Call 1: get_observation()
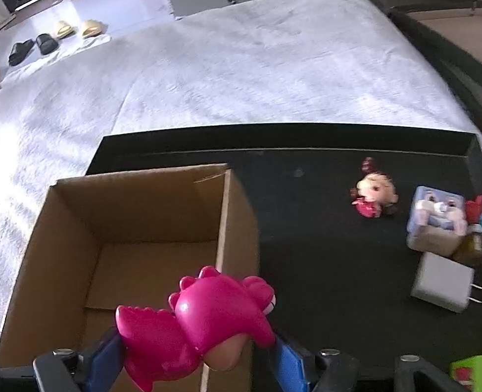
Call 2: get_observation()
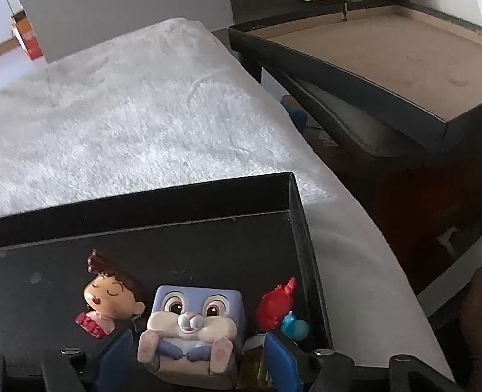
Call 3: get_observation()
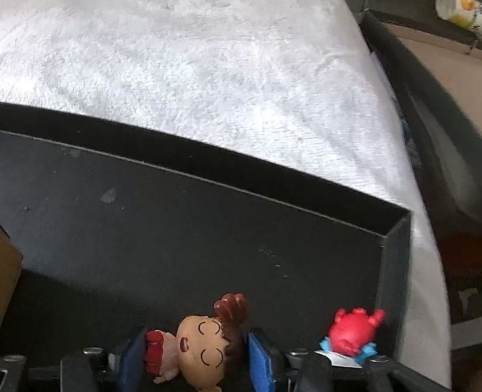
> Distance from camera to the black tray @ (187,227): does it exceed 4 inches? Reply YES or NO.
YES
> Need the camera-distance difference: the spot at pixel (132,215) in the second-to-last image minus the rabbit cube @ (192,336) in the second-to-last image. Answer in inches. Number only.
3.9
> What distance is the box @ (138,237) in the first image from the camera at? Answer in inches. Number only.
11.7
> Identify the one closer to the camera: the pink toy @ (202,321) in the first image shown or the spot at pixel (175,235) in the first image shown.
pink toy @ (202,321) in the first image shown
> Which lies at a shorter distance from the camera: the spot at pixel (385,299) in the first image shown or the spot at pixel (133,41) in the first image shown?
spot at pixel (385,299) in the first image shown
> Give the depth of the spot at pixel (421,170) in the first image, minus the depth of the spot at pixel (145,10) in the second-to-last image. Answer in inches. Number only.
-40.8
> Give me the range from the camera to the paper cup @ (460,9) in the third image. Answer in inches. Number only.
16.7
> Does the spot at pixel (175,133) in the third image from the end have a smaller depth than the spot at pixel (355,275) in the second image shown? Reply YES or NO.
NO
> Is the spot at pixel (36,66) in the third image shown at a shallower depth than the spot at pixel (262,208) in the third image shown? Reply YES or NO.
NO
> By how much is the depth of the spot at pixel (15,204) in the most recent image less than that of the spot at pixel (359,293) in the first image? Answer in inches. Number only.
2.3
